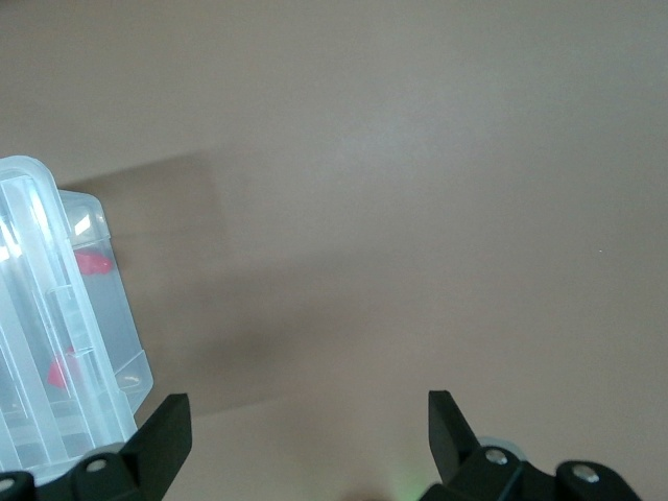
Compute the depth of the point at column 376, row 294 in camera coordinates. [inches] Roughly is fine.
25
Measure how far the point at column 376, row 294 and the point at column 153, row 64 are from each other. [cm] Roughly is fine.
49
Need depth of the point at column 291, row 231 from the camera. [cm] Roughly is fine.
63
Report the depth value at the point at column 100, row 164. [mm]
618
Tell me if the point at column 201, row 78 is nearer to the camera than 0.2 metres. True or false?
False
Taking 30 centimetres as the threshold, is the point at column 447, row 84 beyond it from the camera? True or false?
True
